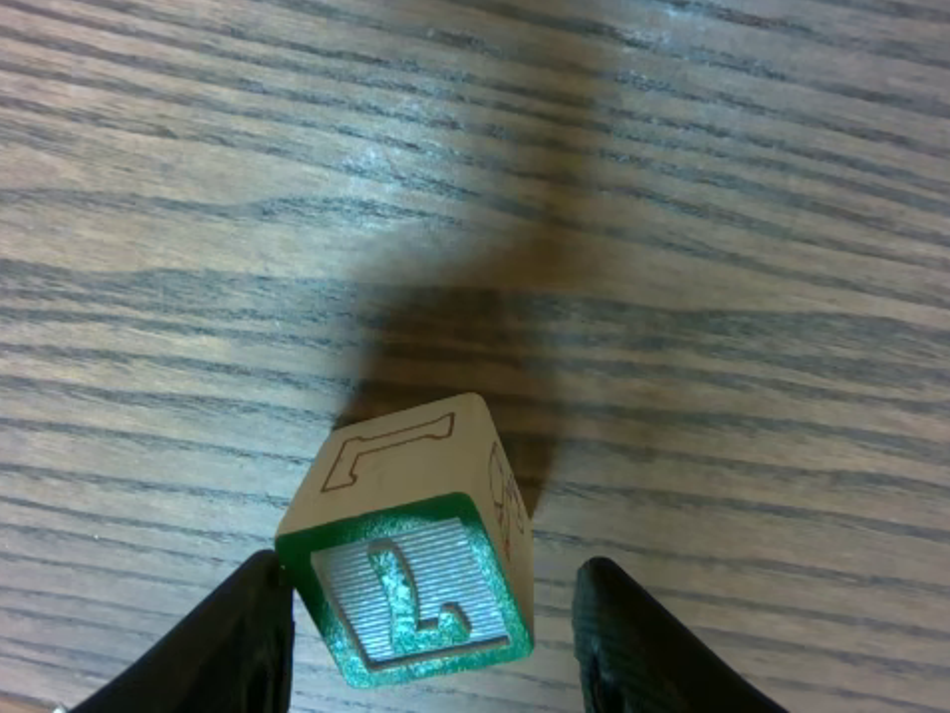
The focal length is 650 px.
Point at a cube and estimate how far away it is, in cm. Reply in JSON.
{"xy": [403, 532], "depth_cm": 8.5}
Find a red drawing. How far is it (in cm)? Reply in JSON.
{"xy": [359, 447], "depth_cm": 10.4}
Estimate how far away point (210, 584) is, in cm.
12.9
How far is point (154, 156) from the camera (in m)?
0.098
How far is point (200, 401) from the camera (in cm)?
11.3
